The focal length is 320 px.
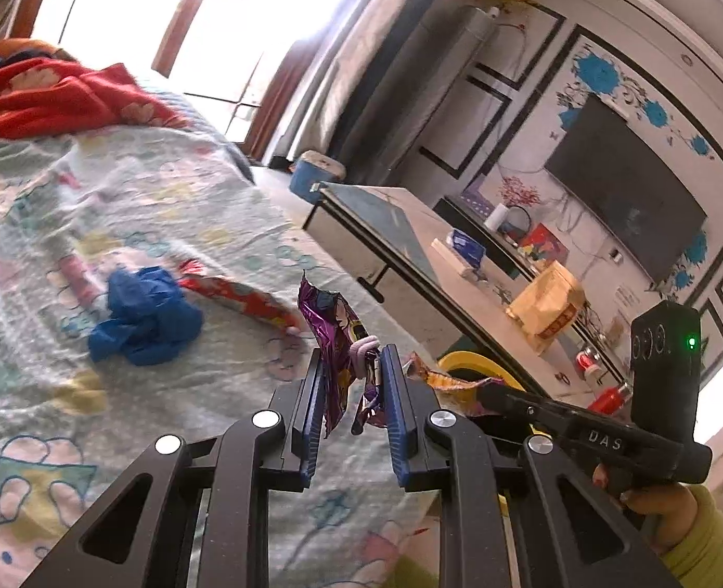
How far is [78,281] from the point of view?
15.8 cm

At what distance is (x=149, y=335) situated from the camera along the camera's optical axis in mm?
162

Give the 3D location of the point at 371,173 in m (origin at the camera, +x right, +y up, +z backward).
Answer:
(0.076, 0.902, -2.294)

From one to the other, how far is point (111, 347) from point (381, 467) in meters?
0.188

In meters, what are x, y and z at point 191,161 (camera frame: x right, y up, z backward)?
(-0.224, 0.173, -0.354)

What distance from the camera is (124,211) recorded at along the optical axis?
23.1 cm

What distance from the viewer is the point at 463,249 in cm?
110.3

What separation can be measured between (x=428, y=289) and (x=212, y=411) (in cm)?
74.4

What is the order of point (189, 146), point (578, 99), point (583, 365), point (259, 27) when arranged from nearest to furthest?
1. point (189, 146)
2. point (583, 365)
3. point (259, 27)
4. point (578, 99)

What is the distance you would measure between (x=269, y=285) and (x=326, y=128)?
5.919 ft

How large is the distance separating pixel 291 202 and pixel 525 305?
1.375 m

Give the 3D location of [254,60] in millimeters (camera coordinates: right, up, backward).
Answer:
(-612, 1348, -1415)

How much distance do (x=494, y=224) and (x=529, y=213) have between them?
34.0cm

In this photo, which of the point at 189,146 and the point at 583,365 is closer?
the point at 189,146

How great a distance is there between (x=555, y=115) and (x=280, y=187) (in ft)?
6.701

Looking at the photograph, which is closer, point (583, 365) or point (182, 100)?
point (182, 100)

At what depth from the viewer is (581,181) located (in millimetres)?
1743

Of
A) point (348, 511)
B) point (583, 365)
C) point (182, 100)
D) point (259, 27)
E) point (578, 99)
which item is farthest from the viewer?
point (578, 99)

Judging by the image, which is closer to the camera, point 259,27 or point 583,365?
point 583,365

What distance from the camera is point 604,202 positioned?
1681 millimetres

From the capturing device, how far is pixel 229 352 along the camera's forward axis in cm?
20.7

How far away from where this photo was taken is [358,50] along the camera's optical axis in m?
1.454

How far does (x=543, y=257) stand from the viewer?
2.042 meters
